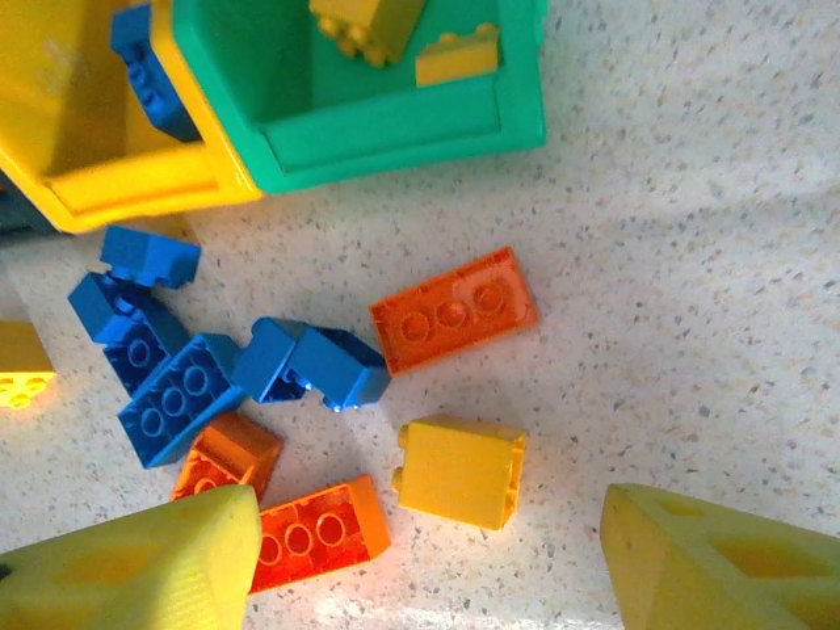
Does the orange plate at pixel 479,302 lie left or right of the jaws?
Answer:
For the orange plate at pixel 479,302, it's right.
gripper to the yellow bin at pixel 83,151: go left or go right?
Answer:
Looks like left.
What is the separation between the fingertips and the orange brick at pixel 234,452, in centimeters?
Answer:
I'd put it at 16.0 centimeters.
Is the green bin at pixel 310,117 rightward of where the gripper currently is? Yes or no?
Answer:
no
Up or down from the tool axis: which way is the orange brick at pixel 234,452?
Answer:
You'd move down.
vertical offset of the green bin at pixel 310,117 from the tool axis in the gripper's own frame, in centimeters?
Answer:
Shift 5.5 centimeters up.
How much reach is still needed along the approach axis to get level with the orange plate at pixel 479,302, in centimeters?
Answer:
That'd be 12.0 centimeters.
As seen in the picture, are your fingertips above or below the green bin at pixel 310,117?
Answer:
The fingertips appear below the green bin at pixel 310,117 in the picture.
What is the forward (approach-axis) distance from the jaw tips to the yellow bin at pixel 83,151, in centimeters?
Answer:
Around 20.5 centimeters to go.
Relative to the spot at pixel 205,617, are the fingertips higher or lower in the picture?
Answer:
The fingertips are higher in the picture.
